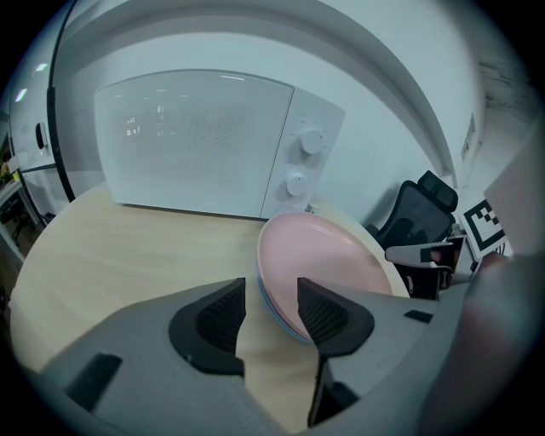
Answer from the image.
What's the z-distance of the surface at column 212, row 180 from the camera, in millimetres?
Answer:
Around 204 millimetres
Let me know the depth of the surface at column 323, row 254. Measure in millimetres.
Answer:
Around 223 millimetres
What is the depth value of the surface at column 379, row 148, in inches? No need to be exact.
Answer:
Around 23 inches
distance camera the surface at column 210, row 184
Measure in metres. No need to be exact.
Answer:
Around 0.21 metres
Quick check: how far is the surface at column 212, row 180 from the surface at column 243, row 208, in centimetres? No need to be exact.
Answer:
Around 8 centimetres
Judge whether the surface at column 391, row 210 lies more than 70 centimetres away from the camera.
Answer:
Yes
